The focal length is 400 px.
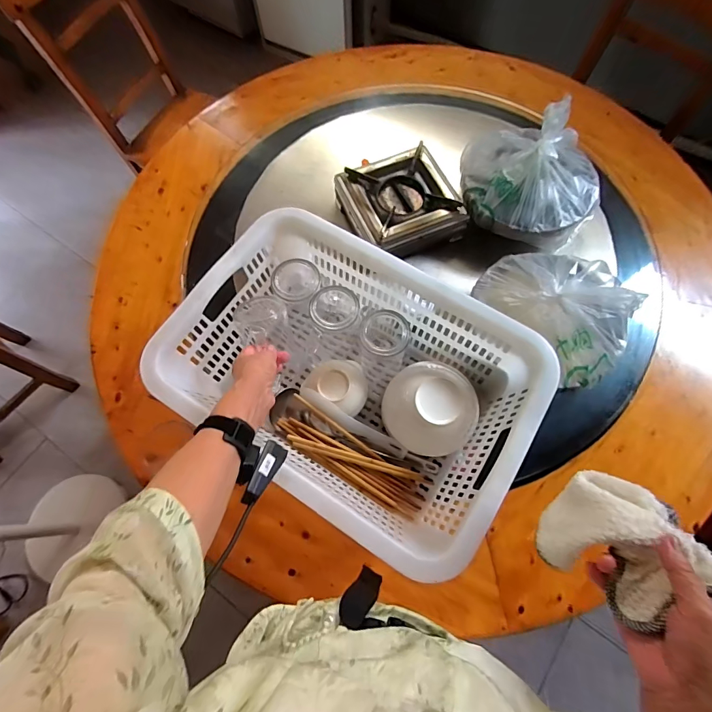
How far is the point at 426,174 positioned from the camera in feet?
2.660

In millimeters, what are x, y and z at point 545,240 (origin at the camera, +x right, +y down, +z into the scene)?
(365, -222, 766)

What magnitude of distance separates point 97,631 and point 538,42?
2205 mm

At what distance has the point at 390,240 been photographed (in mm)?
754

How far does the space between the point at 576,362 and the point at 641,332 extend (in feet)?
0.973

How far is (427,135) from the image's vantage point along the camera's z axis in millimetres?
963

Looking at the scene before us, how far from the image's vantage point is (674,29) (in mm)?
1083

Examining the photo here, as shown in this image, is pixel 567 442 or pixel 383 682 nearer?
pixel 383 682

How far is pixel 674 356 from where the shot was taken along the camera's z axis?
76.9cm

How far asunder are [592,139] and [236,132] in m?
0.905

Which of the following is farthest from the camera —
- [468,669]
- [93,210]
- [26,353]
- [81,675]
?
[93,210]

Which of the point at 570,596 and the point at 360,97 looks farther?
the point at 360,97

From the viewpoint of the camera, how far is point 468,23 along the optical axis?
1932 mm

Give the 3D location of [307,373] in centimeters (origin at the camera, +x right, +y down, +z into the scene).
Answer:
(-8.9, 3.2, 73.0)

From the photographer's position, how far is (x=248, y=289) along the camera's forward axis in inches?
26.57

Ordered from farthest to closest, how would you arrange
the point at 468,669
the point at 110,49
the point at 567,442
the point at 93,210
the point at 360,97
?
1. the point at 93,210
2. the point at 110,49
3. the point at 360,97
4. the point at 567,442
5. the point at 468,669

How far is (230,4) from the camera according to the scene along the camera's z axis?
203.3cm

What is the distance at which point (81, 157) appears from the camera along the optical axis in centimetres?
183.8

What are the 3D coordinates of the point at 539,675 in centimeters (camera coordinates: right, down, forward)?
(53.0, 92.2, 114.8)

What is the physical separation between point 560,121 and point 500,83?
55.5 cm

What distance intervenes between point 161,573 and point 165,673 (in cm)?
8.4

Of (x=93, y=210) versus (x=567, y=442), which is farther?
(x=93, y=210)

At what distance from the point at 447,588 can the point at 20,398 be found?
5.025 ft
